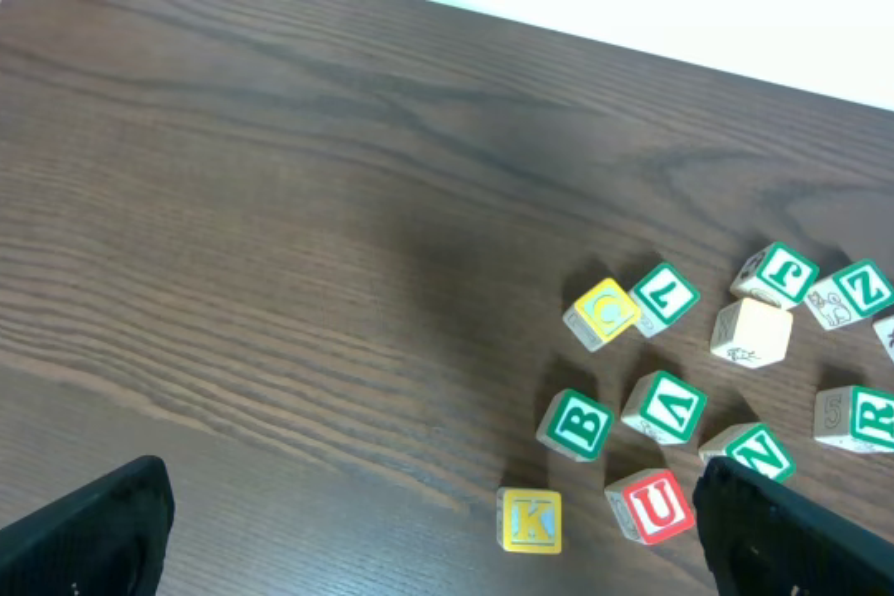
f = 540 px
**Question:** In the left-right direction, how far is the cube at (654, 515) from the fingers in centimeters? No need to be exact. Don't use digits.
**Answer:** Right: twelve centimetres.

**Question:** Looking down the gripper's axis, how far ahead of the tips is the cube at (654, 515) in centimeters? No need to be exact. Don't use digits.
**Answer:** Thirteen centimetres.

**Question:** how much do we shift the wrist sideways to center the fingers on the block at (754, 325)
(Unit: centimeters) No need to be exact. Don't use digits.
**Answer:** Right: nineteen centimetres.

**Question:** How much more must the gripper move forward for its fingers to be level with the block at (754, 325) in centimeters? No need to be exact. Don't use digits.
**Answer:** Twenty centimetres.

**Question:** vertical offset of the cube at (654, 515) from the tool axis in the tool frame in centimeters? No need to be exact. Don't use digits.
**Answer:** Down: fifteen centimetres.

